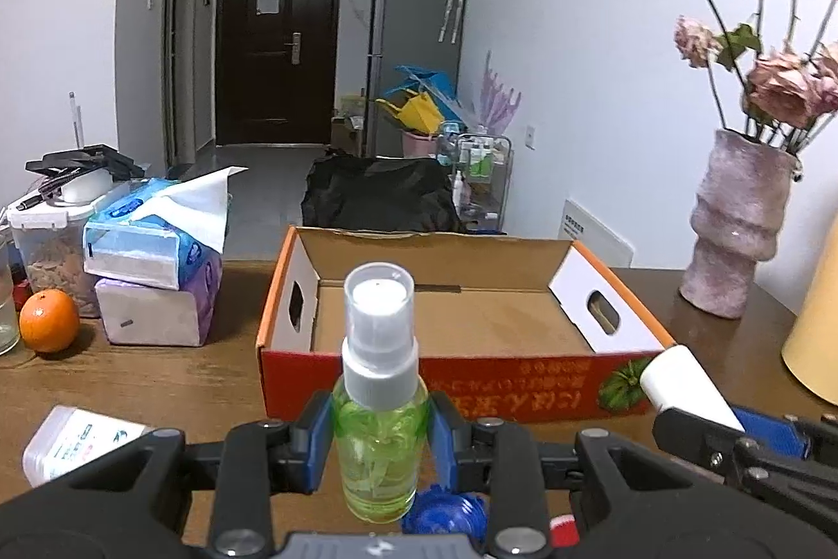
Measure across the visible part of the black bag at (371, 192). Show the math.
Physical size ≈ 47.6 cm
Edge pixels: (307, 189), (452, 198)
Apparent size = √((452 − 307)² + (198 − 189)²) = 145 px
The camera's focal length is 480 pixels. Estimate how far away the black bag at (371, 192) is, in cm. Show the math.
Depth = focal length × physical size ÷ apparent size = 480 × 47.6 ÷ 145 = 157.6 cm
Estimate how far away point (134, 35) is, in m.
2.320
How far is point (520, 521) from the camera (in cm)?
6.5
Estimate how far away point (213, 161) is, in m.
3.916
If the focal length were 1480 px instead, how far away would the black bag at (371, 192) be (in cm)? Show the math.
Depth = focal length × physical size ÷ apparent size = 1480 × 47.6 ÷ 145 = 485.8 cm
